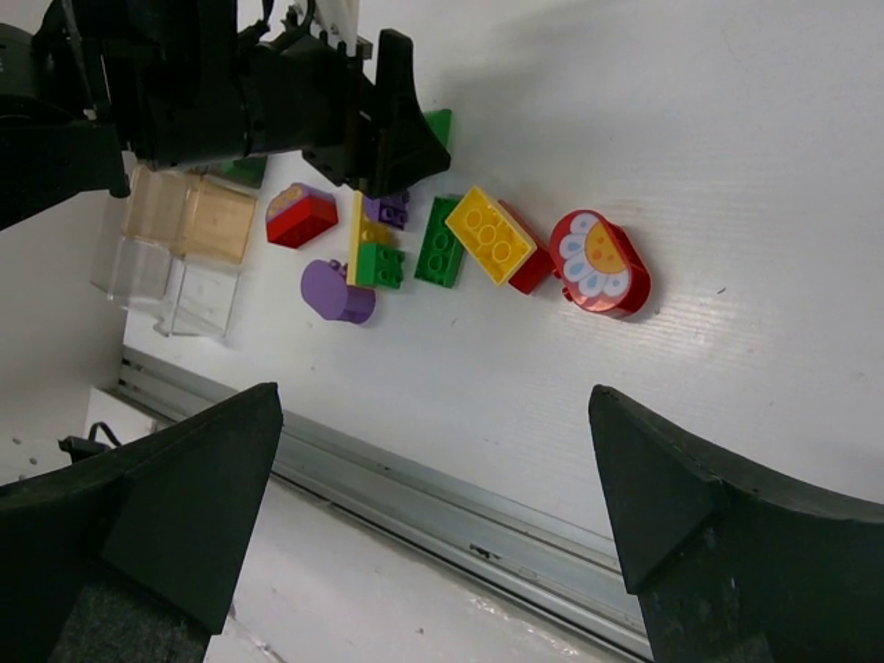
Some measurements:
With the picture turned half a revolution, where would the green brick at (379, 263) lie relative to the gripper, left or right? Right
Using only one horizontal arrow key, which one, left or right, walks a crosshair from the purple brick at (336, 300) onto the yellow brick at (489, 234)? Right
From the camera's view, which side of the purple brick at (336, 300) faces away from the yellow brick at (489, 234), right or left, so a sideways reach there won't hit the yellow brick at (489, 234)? Left
